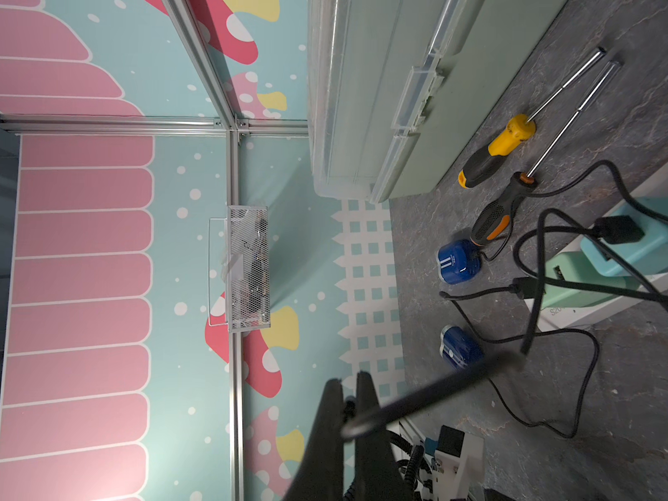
What depth would a depth sensor at the camera report for the spot at pixel (453,245)?
Answer: 0.395 m
Find the distance between the spot at pixel (304,393) and the camera.
Answer: 0.749 m
Work out how far the spot at pixel (390,340) is from the camera's viewpoint.
Answer: 0.785 m
